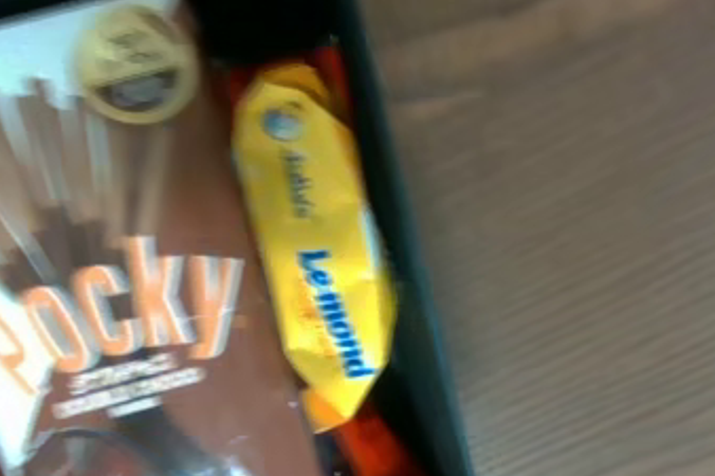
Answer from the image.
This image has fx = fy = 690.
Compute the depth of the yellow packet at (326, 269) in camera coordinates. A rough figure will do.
16 cm.
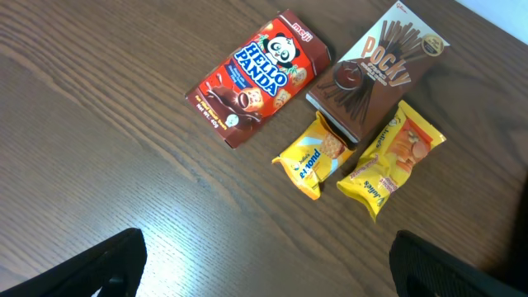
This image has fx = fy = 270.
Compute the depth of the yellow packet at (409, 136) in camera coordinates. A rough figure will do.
28 cm.
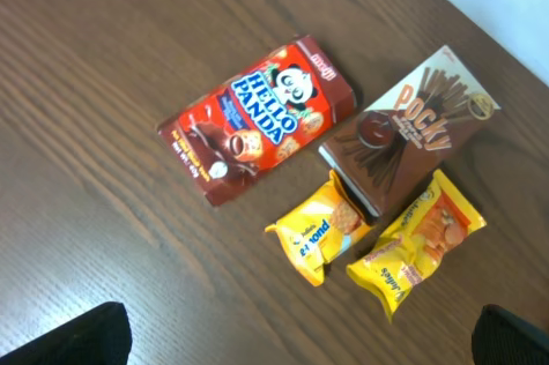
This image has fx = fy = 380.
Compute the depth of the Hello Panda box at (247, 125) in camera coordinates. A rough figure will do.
28 cm.
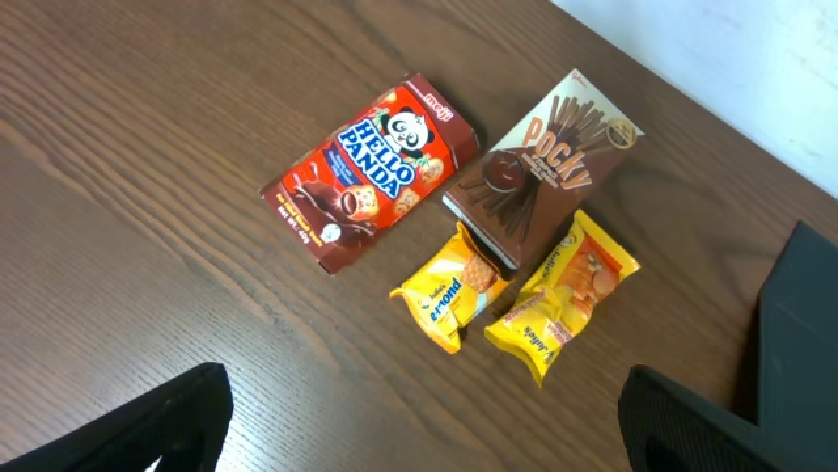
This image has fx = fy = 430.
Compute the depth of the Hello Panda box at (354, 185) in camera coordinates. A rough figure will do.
29 cm.
